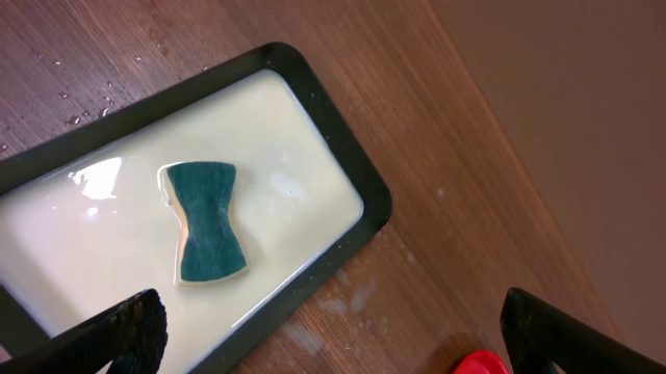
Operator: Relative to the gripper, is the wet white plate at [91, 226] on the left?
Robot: Yes
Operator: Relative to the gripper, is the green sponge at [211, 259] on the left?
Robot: Yes
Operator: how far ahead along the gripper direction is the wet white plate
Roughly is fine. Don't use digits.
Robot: One hundred twenty-nine millimetres
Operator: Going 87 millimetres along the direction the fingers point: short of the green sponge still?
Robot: Yes
